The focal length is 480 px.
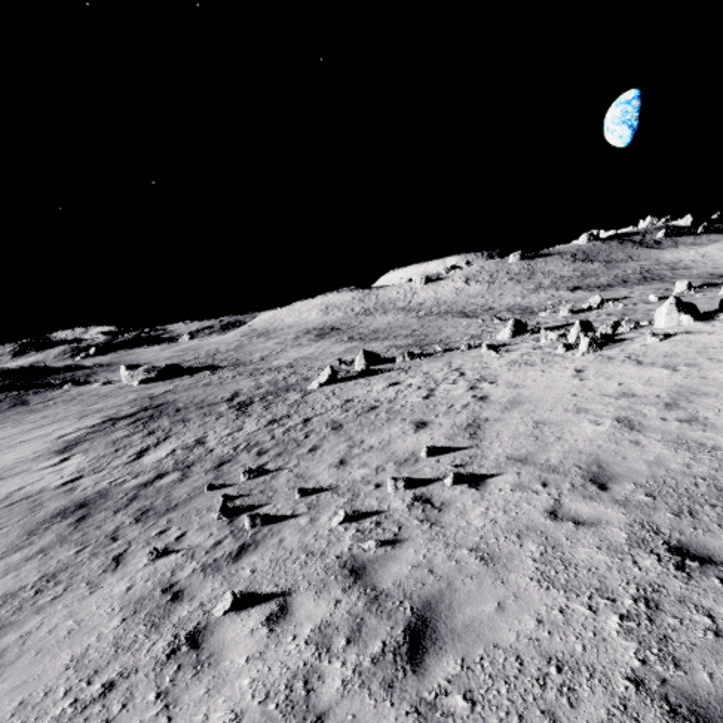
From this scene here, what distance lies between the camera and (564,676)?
3.80 meters

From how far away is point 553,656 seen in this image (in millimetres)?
4030

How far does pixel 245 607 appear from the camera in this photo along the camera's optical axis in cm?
604

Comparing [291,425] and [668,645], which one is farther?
[291,425]

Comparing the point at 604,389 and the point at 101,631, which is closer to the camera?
the point at 101,631

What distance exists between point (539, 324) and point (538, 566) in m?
36.0

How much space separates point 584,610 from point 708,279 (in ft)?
194

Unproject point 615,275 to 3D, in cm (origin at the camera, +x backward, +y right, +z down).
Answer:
(-7768, 4137, -1357)

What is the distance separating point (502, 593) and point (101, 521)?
10.2 meters

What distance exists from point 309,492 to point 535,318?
128 feet

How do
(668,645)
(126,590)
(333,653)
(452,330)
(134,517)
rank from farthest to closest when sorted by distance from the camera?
(452,330), (134,517), (126,590), (333,653), (668,645)

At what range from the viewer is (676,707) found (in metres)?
3.29

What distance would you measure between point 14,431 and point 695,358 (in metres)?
39.1

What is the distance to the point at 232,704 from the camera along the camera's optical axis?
14.3ft

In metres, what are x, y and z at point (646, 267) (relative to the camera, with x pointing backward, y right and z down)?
(-79.85, 47.76, -15.20)

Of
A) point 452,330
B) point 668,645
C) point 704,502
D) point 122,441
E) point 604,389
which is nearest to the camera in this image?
point 668,645

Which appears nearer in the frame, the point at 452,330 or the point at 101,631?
the point at 101,631

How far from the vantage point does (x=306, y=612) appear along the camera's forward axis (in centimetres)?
560

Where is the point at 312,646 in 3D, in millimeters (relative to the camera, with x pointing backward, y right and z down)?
(-4936, -531, 3129)

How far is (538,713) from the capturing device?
352cm

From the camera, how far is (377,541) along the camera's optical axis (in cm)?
680

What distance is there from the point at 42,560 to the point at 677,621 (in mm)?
11135

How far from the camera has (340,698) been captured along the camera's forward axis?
13.5 feet
